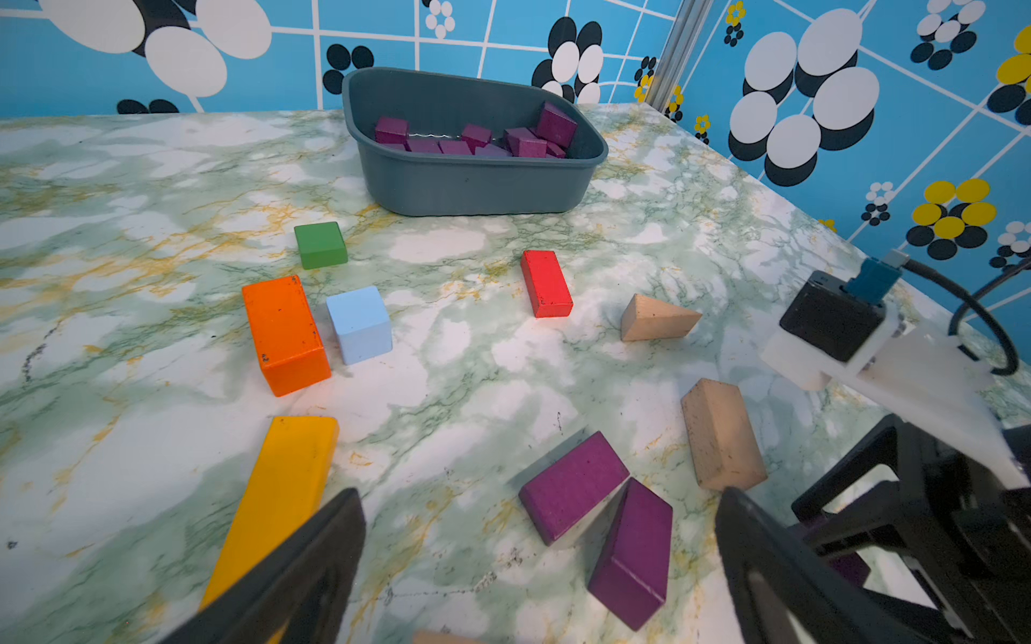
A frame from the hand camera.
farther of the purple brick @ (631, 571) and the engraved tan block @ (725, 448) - the engraved tan block
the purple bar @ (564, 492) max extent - 0.060 m
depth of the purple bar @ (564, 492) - 0.197 m
